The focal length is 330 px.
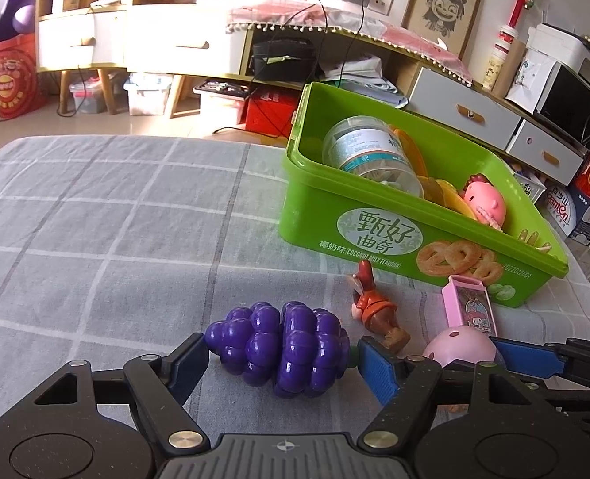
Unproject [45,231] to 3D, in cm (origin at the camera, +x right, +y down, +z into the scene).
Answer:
(-18.0, -1.0, 19.0)

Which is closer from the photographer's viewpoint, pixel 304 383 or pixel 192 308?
pixel 304 383

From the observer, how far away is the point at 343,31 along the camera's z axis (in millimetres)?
862

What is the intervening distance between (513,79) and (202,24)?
121.7 cm

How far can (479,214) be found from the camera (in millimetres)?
278

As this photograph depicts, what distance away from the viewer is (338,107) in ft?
1.150

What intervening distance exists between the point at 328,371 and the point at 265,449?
0.255 feet

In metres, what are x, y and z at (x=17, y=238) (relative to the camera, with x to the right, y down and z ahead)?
(-0.201, -0.006, 0.179)

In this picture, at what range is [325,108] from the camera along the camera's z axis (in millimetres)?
351

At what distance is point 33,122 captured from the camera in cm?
91.2

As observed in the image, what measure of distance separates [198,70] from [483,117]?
100.1cm

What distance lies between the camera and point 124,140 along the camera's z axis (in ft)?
0.959

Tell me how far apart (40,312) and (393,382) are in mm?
189

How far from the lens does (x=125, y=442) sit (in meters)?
0.049

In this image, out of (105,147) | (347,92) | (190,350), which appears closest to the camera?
(190,350)

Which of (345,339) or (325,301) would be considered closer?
(345,339)

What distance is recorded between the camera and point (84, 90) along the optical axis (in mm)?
927
